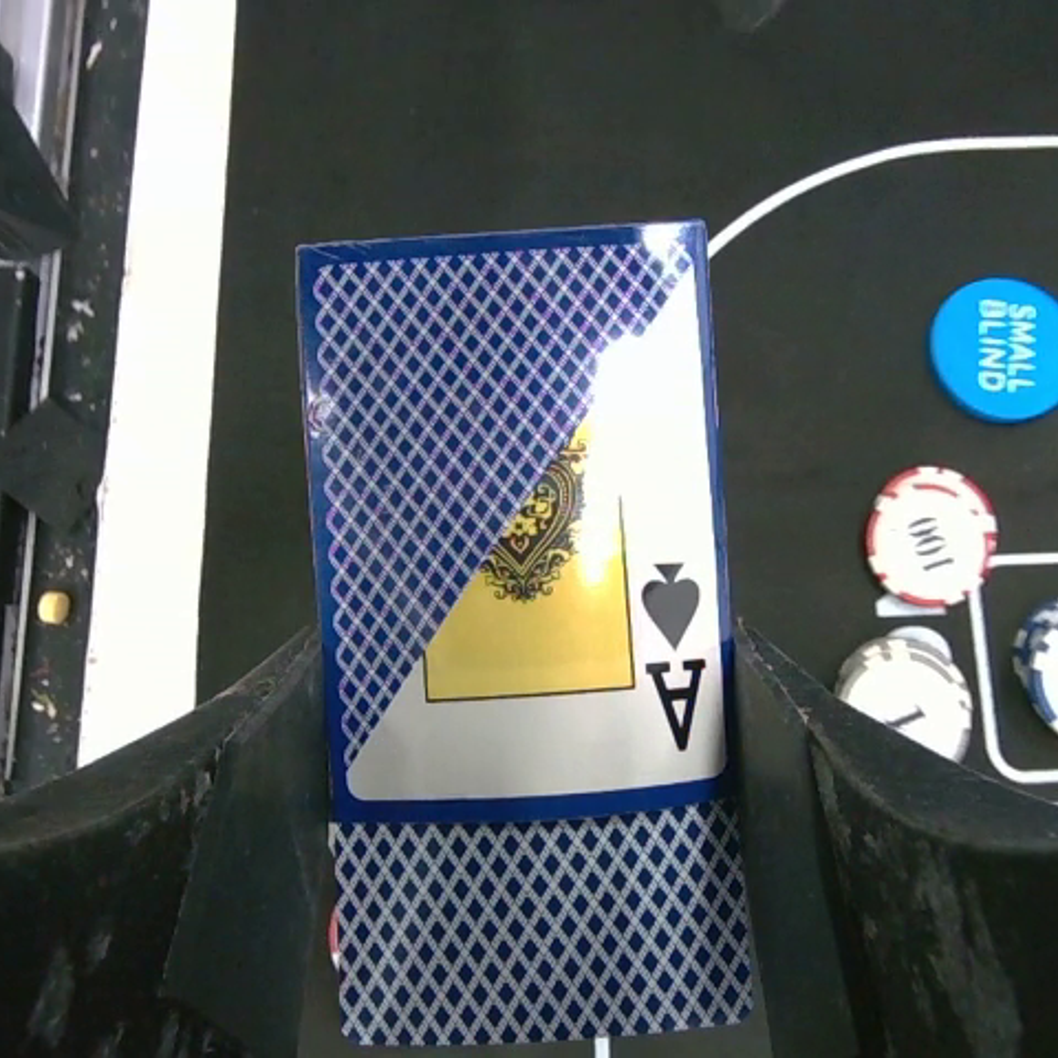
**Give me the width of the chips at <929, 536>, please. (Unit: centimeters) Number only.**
4.0

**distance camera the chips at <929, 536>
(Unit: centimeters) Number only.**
27.5

